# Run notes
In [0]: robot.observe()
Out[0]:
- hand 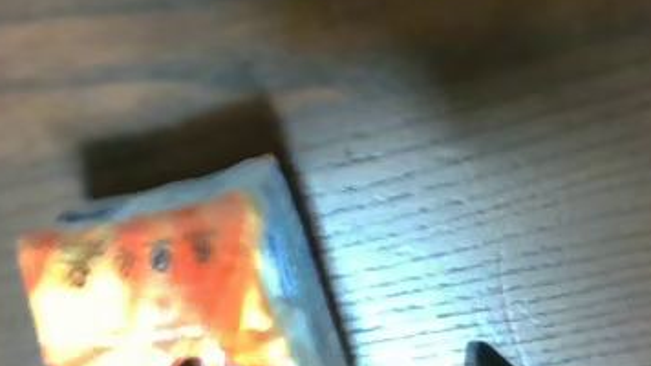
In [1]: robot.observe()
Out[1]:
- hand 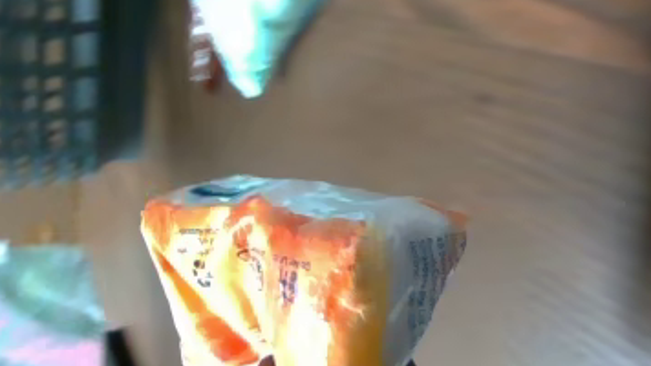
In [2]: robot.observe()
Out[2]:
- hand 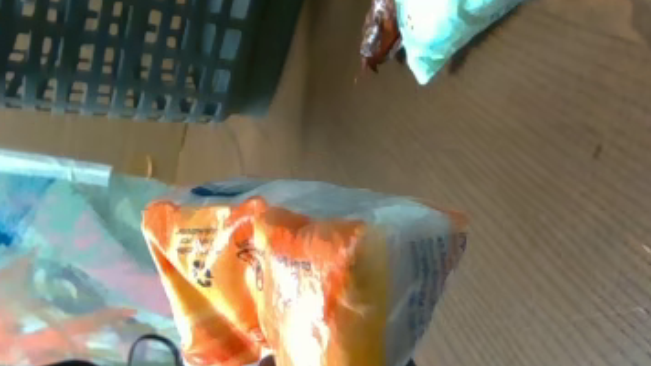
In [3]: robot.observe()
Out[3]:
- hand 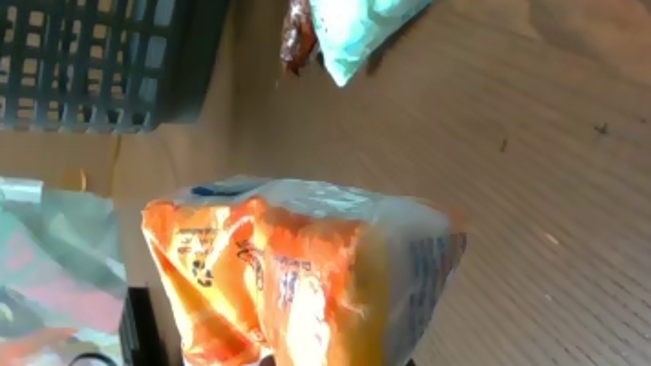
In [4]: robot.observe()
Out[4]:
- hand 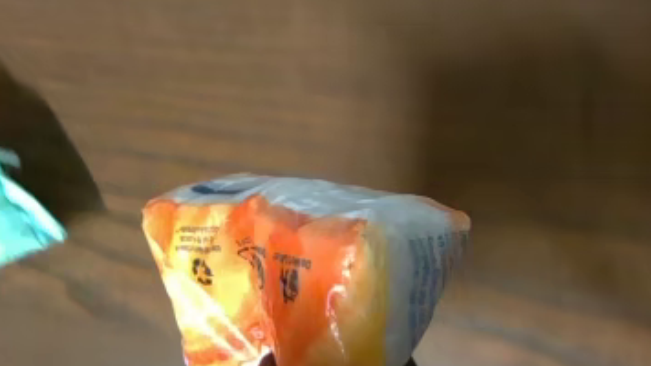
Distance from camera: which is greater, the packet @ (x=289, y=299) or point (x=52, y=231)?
point (x=52, y=231)
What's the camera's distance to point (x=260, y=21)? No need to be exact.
0.22 m
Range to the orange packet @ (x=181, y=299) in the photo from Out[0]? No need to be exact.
0.11 m
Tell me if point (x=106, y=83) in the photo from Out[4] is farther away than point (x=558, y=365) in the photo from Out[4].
yes
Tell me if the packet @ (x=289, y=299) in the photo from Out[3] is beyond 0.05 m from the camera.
yes
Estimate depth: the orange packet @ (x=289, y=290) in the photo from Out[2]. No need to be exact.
0.08 m
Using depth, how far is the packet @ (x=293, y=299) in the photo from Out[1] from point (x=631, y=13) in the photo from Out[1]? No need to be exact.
0.11 m
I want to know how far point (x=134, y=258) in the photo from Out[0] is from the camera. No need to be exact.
0.11 m
